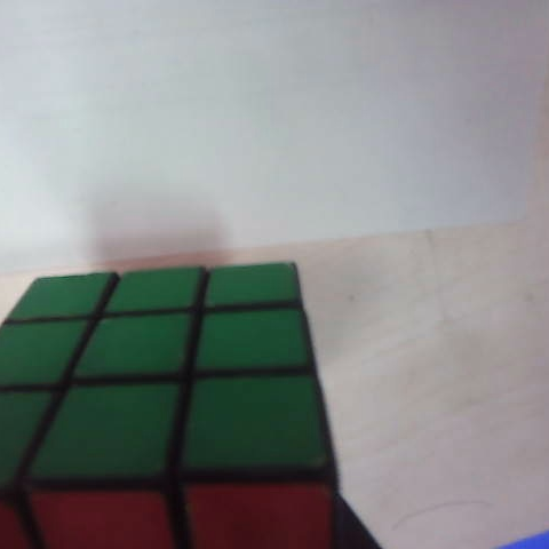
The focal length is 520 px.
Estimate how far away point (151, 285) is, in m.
0.103
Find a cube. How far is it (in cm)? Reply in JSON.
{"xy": [98, 480], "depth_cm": 6.2}
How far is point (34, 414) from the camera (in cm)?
7.4
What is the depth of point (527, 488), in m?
0.174
